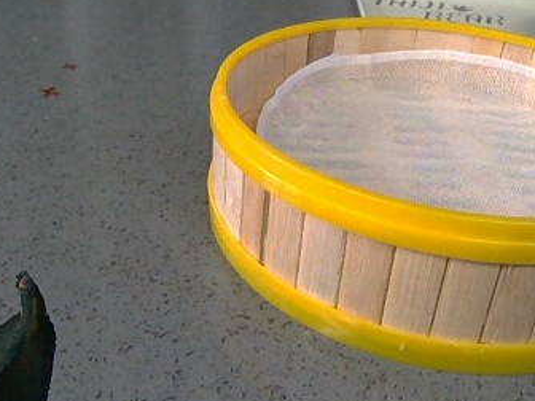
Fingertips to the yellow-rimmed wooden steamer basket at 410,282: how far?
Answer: 124 millimeters.
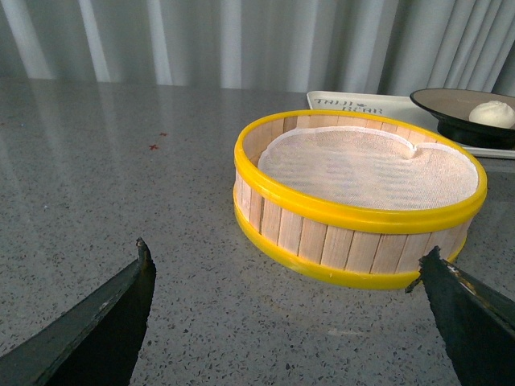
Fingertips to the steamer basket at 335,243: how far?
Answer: 125 millimeters.
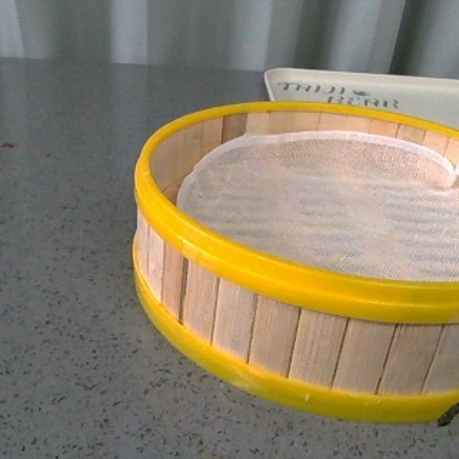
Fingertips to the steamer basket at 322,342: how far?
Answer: 125 millimeters.
